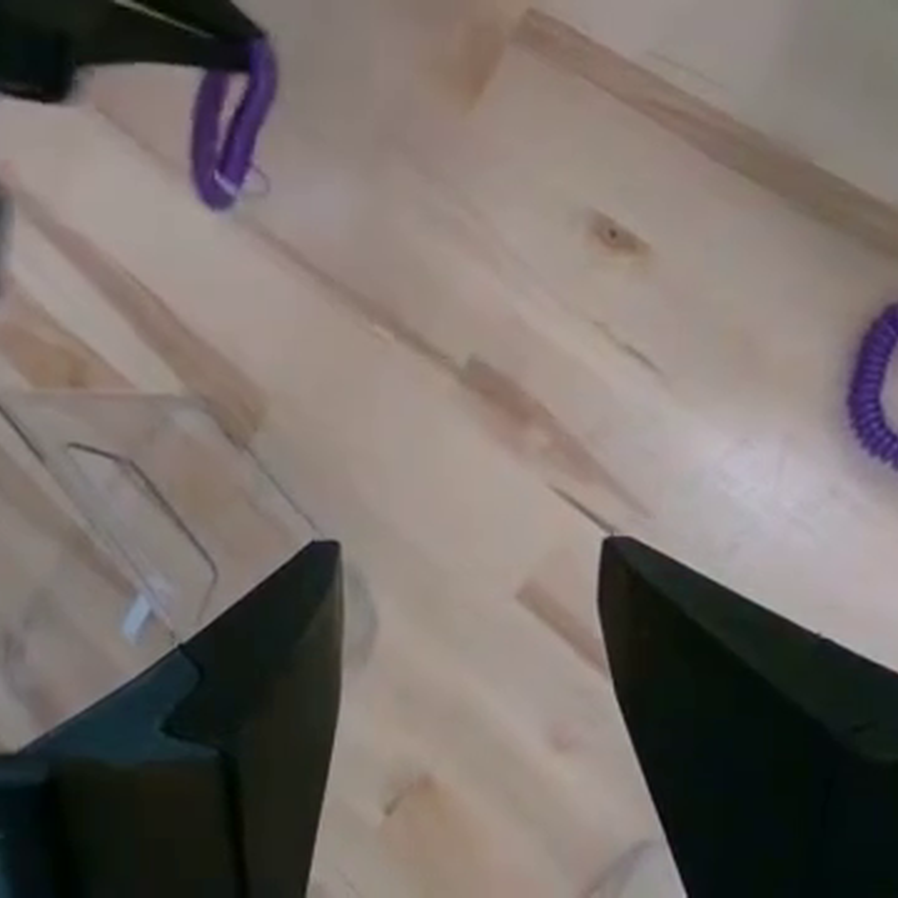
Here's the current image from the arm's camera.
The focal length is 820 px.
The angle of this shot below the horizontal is 63°.
